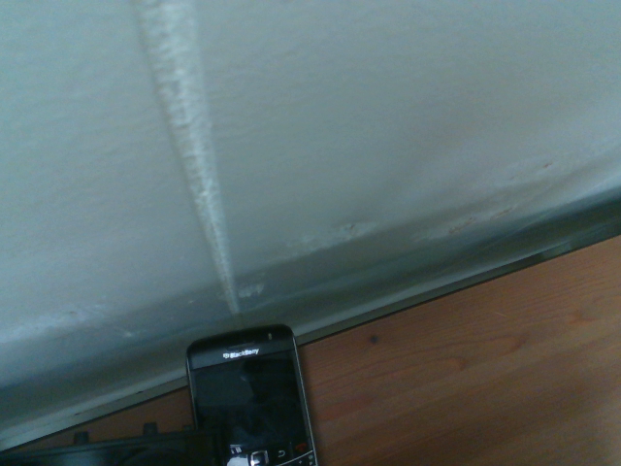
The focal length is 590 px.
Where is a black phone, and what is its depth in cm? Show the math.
Location: (246, 387)
Opposite edges: (193, 413), (304, 393)
Span in the image = √((304 - 193)² + (413 - 393)²) = 113 px
Real span ≈ 5.7 cm
Distance from the camera = focal length × real span / span in the image = 590 × 5.7 / 113 = 29.8 cm
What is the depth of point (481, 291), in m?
0.355
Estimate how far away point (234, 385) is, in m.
0.303
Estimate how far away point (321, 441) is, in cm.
32.0
